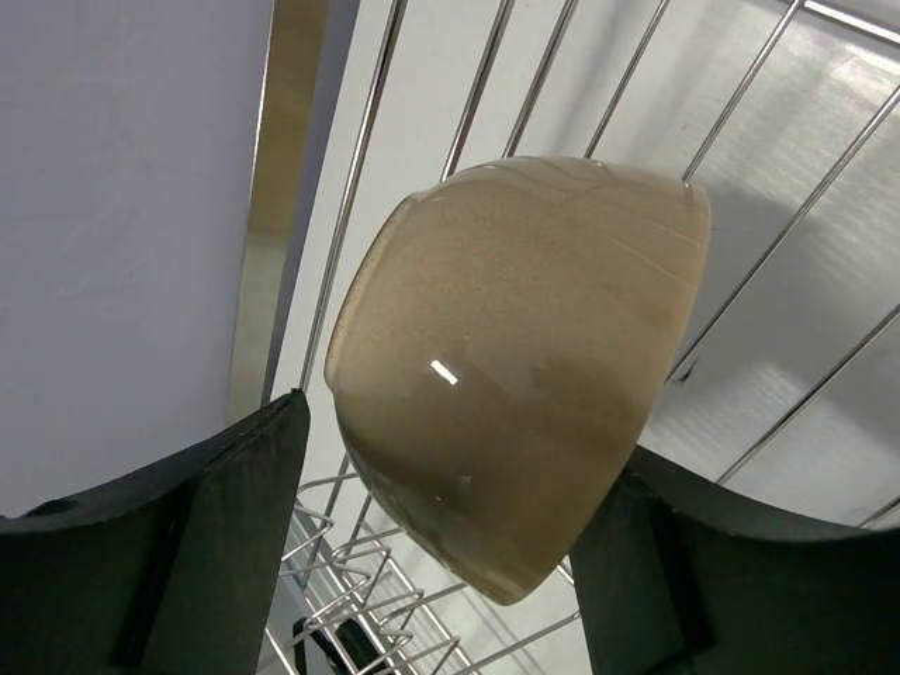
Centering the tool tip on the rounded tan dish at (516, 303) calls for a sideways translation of 0.017 metres right.
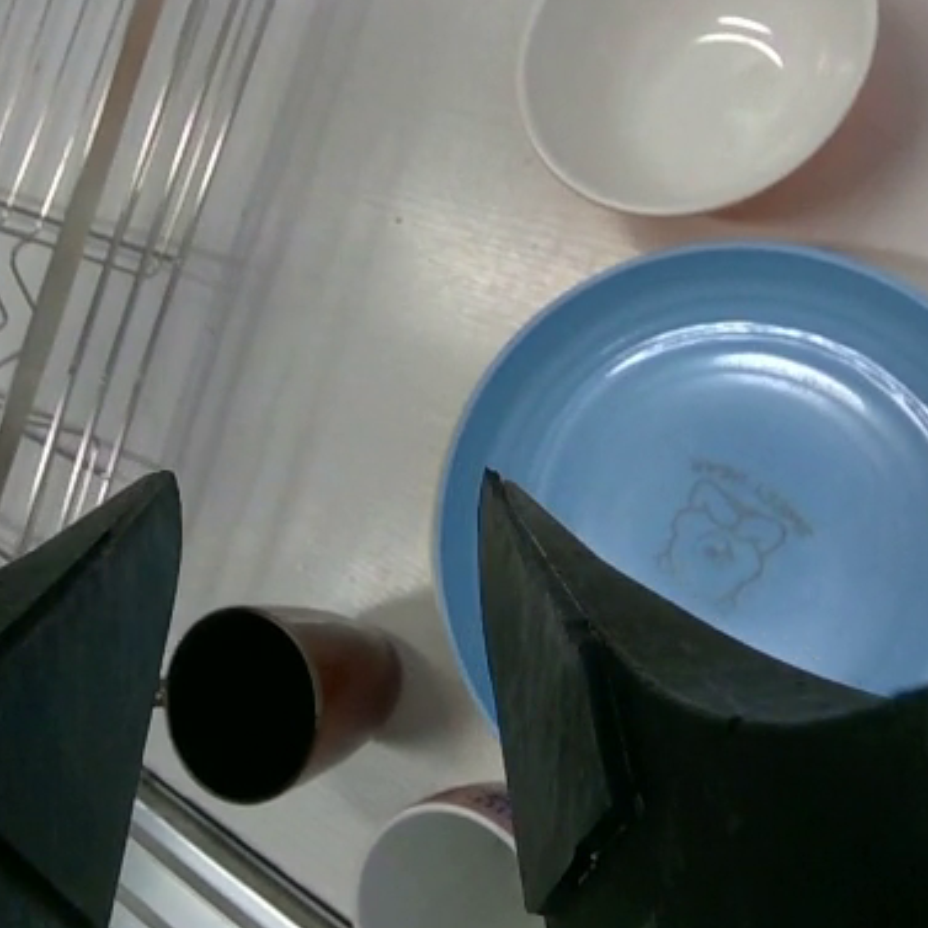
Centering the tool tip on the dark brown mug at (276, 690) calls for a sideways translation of 0.027 metres left.
